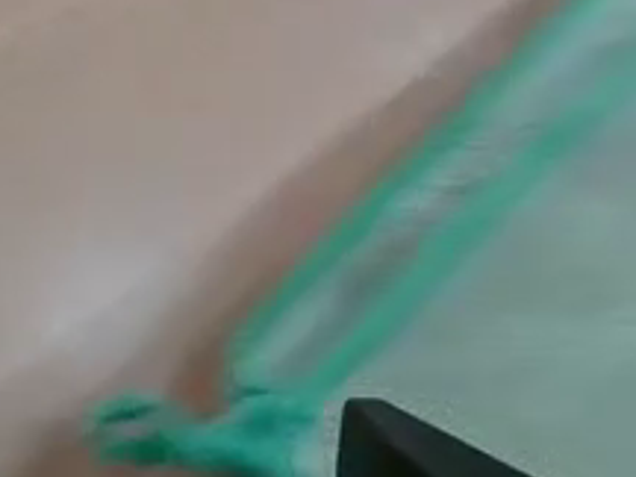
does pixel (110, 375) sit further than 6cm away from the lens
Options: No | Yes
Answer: Yes
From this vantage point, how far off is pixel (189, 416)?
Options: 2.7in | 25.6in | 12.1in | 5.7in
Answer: 5.7in
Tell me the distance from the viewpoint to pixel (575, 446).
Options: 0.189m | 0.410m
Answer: 0.189m
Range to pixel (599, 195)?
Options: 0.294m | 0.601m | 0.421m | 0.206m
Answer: 0.206m
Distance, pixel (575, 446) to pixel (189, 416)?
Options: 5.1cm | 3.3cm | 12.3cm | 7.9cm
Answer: 7.9cm
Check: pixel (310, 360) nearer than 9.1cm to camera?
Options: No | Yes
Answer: No
